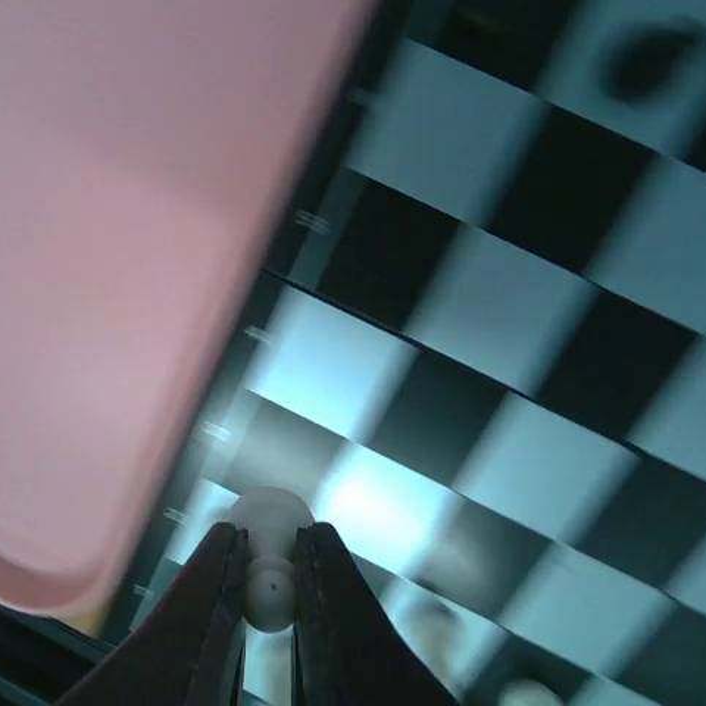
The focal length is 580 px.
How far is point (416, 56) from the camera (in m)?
0.13
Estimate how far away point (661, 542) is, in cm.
15.1
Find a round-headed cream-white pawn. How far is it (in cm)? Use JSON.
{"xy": [271, 514], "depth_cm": 9.7}
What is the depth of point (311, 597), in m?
0.07
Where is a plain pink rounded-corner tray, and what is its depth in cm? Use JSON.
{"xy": [44, 183], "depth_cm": 16.9}
